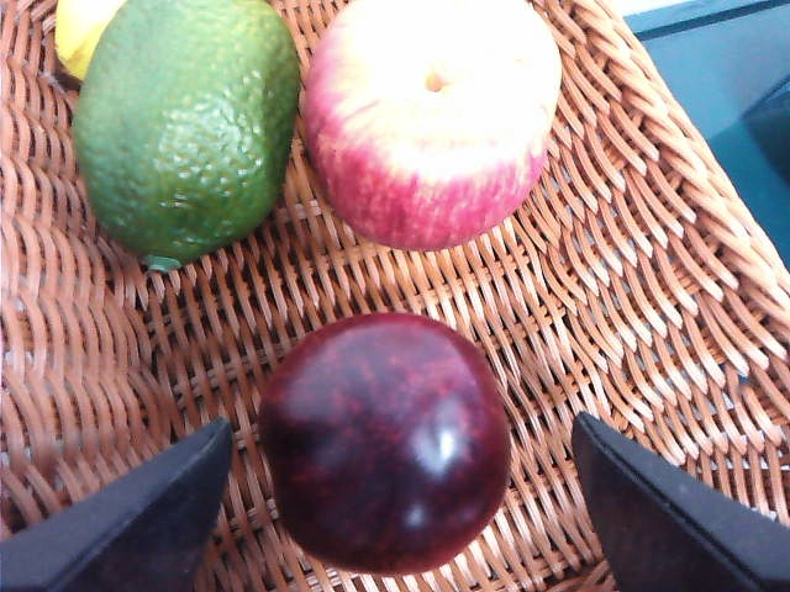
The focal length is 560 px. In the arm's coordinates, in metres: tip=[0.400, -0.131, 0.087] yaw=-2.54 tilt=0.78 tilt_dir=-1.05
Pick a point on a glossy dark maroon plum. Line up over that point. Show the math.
Glossy dark maroon plum: pixel (385, 443)
Spot straight below the gripper: (408, 431)
Gap right in the picture ≈ -0.006 m
Gap up in the picture ≈ -0.005 m
Picture right, in the arm's axes = (cos(yaw), sin(yaw)) = (cos(-2.54), sin(-2.54)) = (-0.824, -0.566)
Picture up, in the arm's axes = (-sin(yaw), cos(yaw)) = (0.566, -0.824)
Move = gap right × picture right + gap up × picture up = -0.006 × (-0.824, -0.566) + (-0.005) × (0.566, -0.824) = (0.002, 0.008) m
Target = tip + move = (0.400, -0.131) + (0.002, 0.008) = (0.402, -0.123) m
Distance to move = √(0.002² + 0.008²) = 0.008 m
Lined up already (within 0.02 m)? 0.008 < 0.02, so yes
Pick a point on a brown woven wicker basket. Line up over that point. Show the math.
Brown woven wicker basket: pixel (642, 307)
Spot straight below the gripper: (408, 431)
Gap right in the picture ≈ 0.073 m
Gap up in the picture ≈ 0.042 m
Picture right, in the arm's axes = (cos(yaw), sin(yaw)) = (cos(-2.54), sin(-2.54)) = (-0.824, -0.566)
Picture up, in the arm's axes = (-sin(yaw), cos(yaw)) = (0.566, -0.824)
Move = gap right × picture right + gap up × picture up = 0.073 × (-0.824, -0.566) + 0.042 × (0.566, -0.824) = (-0.036, -0.076) m
Target = tip + move = (0.400, -0.131) + (-0.036, -0.076) = (0.364, -0.207) m
Distance to move = √((-0.036)² + (-0.076)²) = 0.084 m
Lined up already (within 0.02 m)? 0.084 ≥ 0.02, so no
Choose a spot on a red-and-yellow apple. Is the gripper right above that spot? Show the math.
Red-and-yellow apple: pixel (431, 117)
Spot straight below the gripper: (408, 431)
Gap right in the picture ≈ 0.004 m
Gap up in the picture ≈ 0.070 m
Picture right, in the arm's axes = (cos(yaw), sin(yaw)) = (cos(-2.54), sin(-2.54)) = (-0.824, -0.566)
Picture up, in the arm's axes = (-sin(yaw), cos(yaw)) = (0.566, -0.824)
Move = gap right × picture right + gap up × picture up = 0.004 × (-0.824, -0.566) + 0.070 × (0.566, -0.824) = (0.036, -0.060) m
Target = tip + move = (0.400, -0.131) + (0.036, -0.060) = (0.436, -0.191) m
Distance to move = √(0.036² + (-0.060)²) = 0.070 m
Lined up (within 0.02 m)? 0.070 ≥ 0.02, so no
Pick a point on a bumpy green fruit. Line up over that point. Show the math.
Bumpy green fruit: pixel (187, 122)
Spot straight below the gripper: (408, 431)
Gap right in the picture ≈ -0.055 m
Gap up in the picture ≈ 0.074 m
Picture right, in the arm's axes = (cos(yaw), sin(yaw)) = (cos(-2.54), sin(-2.54)) = (-0.824, -0.566)
Picture up, in the arm's axes = (-sin(yaw), cos(yaw)) = (0.566, -0.824)
Move = gap right × picture right + gap up × picture up = -0.055 × (-0.824, -0.566) + 0.074 × (0.566, -0.824) = (0.087, -0.030) m
Target = tip + move = (0.400, -0.131) + (0.087, -0.030) = (0.487, -0.161) m
Distance to move = √(0.087² + (-0.030)²) = 0.092 m
Lined up already (within 0.02 m)? 0.092 ≥ 0.02, so no
